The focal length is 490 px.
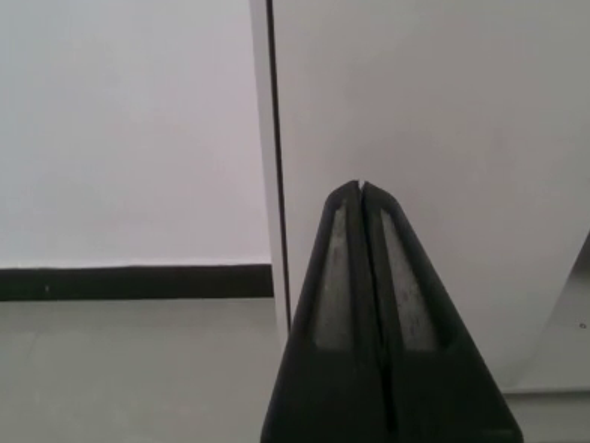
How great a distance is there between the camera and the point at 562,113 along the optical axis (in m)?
0.299

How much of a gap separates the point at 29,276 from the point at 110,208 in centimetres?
19.4

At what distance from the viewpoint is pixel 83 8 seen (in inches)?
20.71

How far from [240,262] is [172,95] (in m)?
0.277

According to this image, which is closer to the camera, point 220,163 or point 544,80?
point 544,80

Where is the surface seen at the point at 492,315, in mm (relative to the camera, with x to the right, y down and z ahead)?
(177, 84, 430)

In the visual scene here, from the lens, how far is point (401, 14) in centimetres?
25.5

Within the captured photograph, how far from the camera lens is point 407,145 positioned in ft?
1.009

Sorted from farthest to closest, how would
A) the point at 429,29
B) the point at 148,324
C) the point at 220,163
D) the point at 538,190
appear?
the point at 148,324 → the point at 220,163 → the point at 538,190 → the point at 429,29

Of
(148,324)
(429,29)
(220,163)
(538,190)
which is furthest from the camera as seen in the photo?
(148,324)

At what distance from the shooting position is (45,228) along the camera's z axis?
71.9 centimetres

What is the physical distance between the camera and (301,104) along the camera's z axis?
28.5 cm

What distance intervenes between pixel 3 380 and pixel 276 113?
0.647 meters

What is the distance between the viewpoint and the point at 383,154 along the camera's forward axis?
311mm

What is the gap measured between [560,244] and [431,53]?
0.203m

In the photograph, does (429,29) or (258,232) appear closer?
(429,29)

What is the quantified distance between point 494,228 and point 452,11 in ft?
0.556

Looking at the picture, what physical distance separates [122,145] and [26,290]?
32.2 cm

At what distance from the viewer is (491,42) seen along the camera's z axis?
0.877 feet

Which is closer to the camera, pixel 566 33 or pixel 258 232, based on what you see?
pixel 566 33

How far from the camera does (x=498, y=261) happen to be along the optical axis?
38.4cm

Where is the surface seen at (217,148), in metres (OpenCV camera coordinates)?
(-0.097, -0.092, 0.630)

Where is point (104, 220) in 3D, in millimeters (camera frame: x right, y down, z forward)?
(-267, -1, 707)
